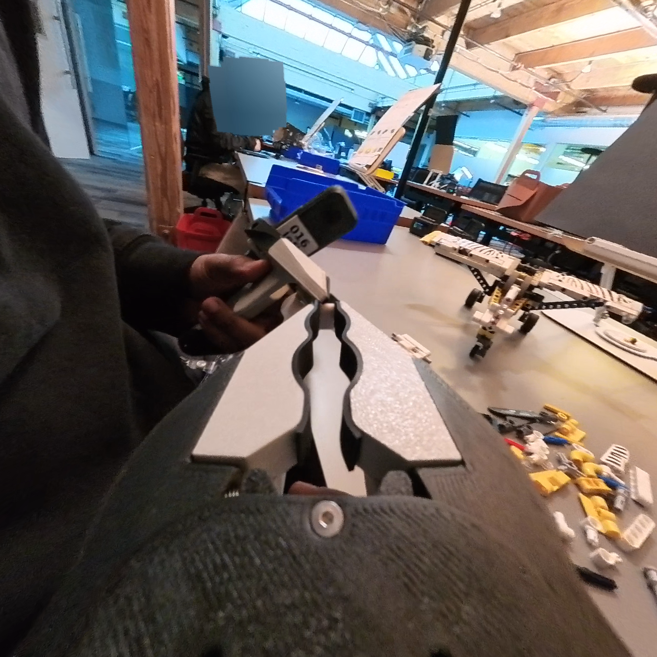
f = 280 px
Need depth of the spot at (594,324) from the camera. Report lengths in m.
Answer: ~0.536 m
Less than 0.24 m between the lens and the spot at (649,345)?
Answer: No
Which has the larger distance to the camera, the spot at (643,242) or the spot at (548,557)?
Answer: The spot at (643,242)
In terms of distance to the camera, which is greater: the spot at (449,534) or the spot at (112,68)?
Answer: The spot at (112,68)
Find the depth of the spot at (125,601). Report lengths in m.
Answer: ~0.041 m
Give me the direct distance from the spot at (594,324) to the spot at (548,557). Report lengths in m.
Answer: ~0.684 m
